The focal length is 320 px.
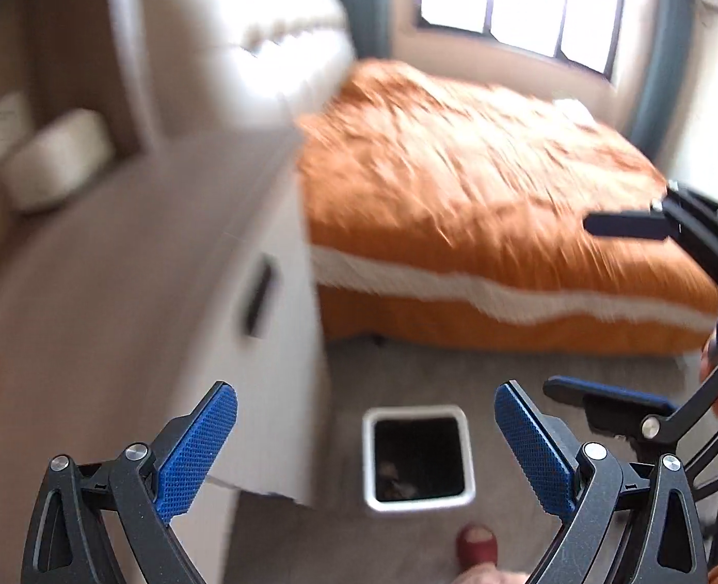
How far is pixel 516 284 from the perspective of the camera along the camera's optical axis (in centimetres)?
62.7

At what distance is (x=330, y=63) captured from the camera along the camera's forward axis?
43.08 inches

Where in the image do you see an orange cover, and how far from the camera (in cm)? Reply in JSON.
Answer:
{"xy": [475, 171], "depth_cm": 78.6}

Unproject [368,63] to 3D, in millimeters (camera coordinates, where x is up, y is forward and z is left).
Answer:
(1269, 1434, -48)

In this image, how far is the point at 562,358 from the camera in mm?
982

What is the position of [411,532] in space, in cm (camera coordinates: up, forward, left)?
(-62.9, 65.2, -13.7)

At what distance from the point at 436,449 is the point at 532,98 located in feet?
6.739

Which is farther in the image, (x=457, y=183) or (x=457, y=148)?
(x=457, y=148)

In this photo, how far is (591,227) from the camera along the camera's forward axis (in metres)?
0.142

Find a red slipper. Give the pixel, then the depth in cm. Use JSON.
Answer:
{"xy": [475, 542], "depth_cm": 58.4}

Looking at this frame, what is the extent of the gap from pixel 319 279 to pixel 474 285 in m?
0.335

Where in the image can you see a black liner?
(417, 458)

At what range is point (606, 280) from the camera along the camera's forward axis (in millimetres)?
604

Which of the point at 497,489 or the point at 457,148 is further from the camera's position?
the point at 457,148

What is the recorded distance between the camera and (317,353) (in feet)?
1.950

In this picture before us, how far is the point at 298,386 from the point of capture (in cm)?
45.2

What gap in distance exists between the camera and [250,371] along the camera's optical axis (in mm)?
270

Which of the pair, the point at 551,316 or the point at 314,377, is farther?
the point at 551,316

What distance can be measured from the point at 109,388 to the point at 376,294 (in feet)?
2.036

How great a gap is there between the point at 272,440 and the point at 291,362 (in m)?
0.111
